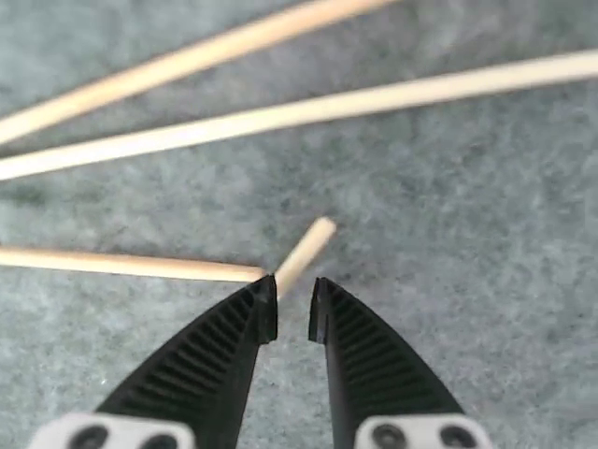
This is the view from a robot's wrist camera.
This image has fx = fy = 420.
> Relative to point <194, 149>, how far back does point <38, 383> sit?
3.2cm
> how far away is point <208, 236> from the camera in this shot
12.6cm
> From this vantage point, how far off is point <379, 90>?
10.8cm
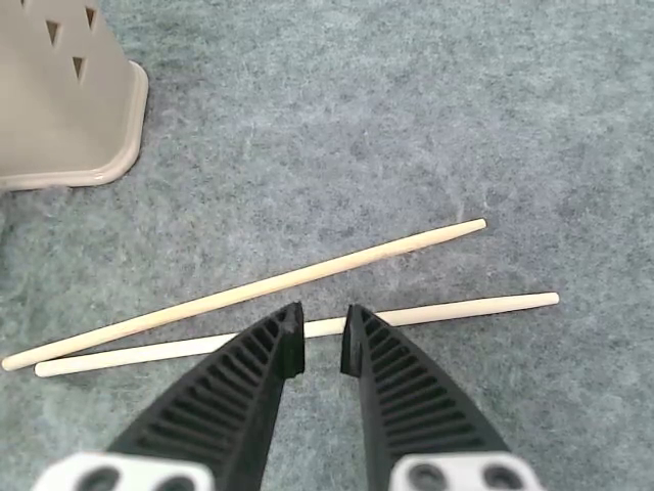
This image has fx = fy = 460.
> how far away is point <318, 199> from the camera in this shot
19.6cm
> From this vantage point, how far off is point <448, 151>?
20.1cm
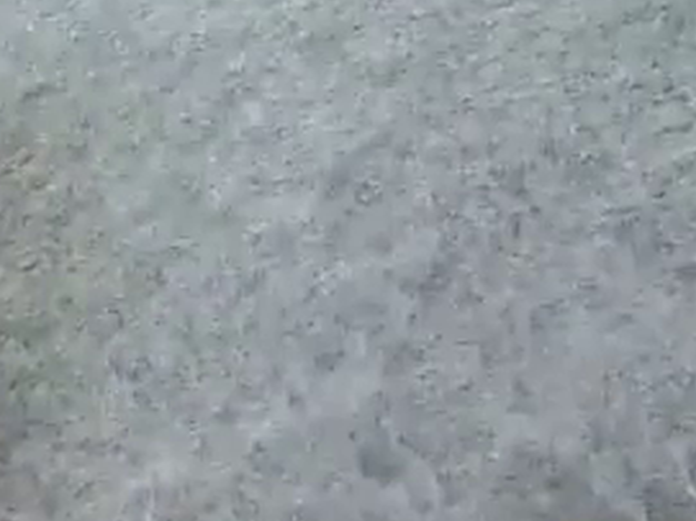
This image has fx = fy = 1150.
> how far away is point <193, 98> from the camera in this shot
32.4cm
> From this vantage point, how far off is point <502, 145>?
27.2cm
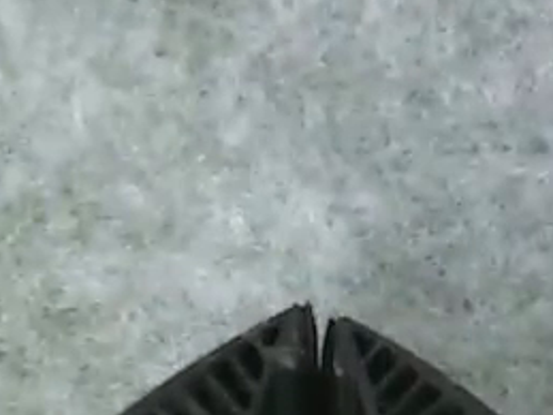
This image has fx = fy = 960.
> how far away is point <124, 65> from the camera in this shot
14.3cm
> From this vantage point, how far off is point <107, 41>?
14.4cm
